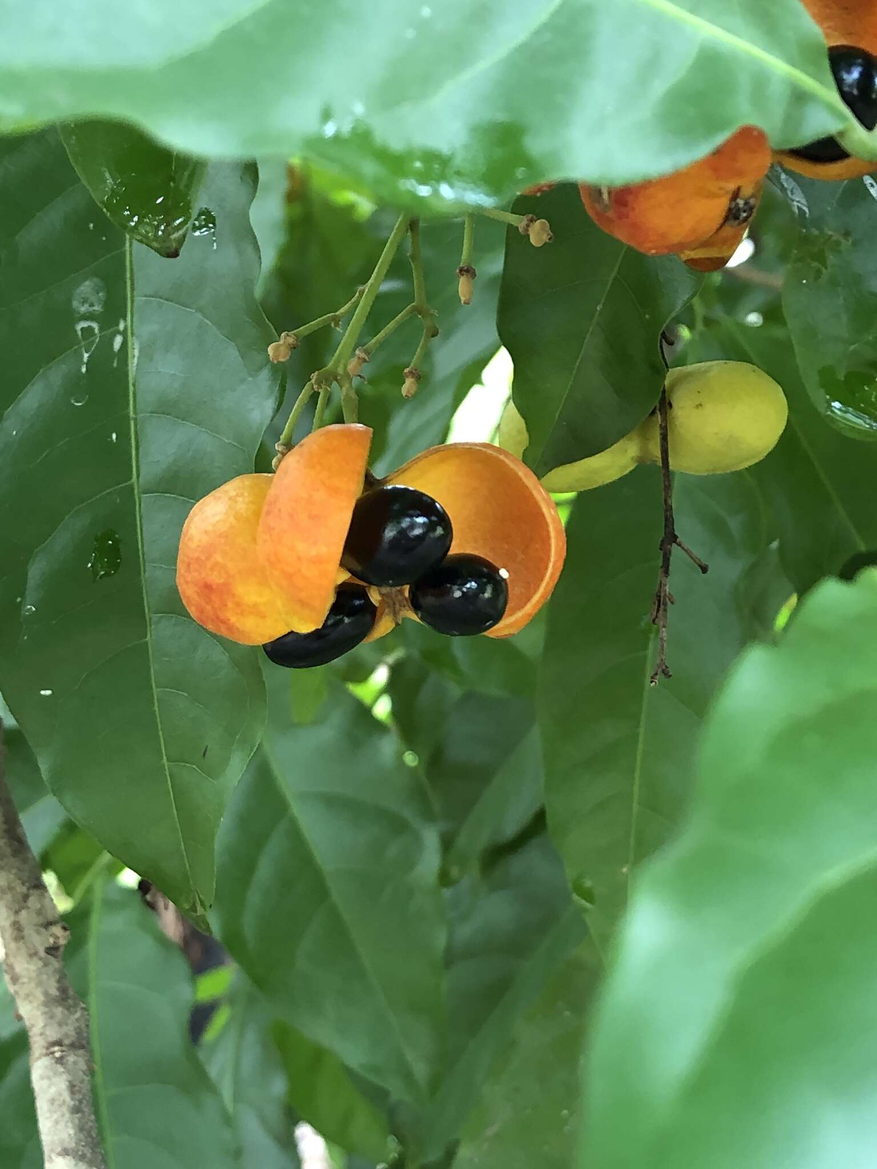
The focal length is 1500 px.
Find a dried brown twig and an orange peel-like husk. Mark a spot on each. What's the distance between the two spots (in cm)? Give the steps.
Dried brown twig: pixel (667, 545), depth: about 20.6 cm
Orange peel-like husk: pixel (312, 519), depth: about 17.0 cm
Gap in the image plane: about 4.6 cm
Depth gap = 20.6 - 17.0 = 3.6 cm
Straight-line distance = sqrt(gap in the image plane^2 + depth gap^2) = sqrt(4.6^2 + 3.6^2) = 5.8 cm
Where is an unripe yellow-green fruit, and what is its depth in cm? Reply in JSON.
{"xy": [717, 418], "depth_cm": 19.8}
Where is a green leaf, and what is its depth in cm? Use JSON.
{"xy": [616, 664], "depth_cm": 24.2}
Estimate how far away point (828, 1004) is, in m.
0.114
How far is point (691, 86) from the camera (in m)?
0.131
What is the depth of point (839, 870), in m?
0.117
